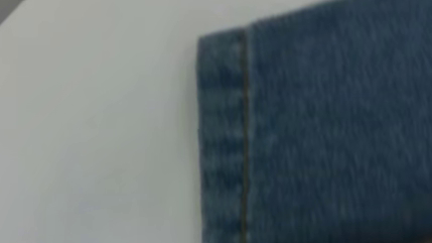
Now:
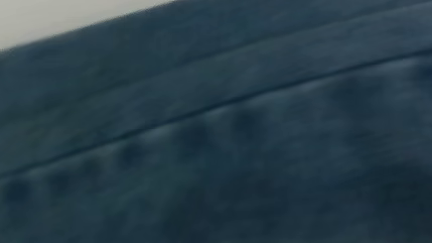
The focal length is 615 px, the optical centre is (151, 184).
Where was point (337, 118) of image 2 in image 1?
out of view
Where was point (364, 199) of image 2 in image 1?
out of view
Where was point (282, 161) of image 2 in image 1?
out of view
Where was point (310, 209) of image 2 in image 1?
out of view
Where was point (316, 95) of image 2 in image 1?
out of view
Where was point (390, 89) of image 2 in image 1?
out of view
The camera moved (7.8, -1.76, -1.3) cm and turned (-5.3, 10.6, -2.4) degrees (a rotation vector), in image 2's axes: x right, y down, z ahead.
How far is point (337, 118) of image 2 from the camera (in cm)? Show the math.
In image 1: out of view, so can't triangulate
Depth by eye: about 19.0 cm
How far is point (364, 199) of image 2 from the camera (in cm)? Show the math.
In image 1: out of view, so can't triangulate
Depth by eye: about 18.3 cm
